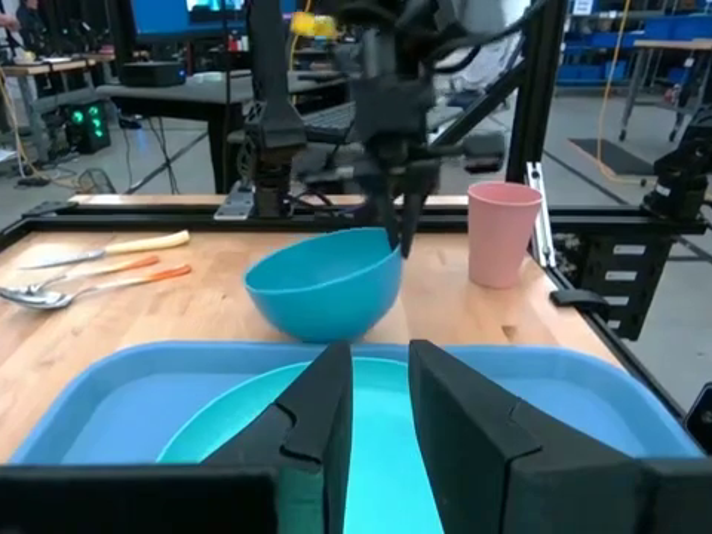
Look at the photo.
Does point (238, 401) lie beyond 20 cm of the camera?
yep
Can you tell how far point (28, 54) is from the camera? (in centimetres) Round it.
around 364 cm
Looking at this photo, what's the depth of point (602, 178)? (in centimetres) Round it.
around 329 cm
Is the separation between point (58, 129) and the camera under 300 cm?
nope
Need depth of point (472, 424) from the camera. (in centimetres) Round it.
around 7 cm
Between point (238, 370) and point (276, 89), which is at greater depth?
point (276, 89)
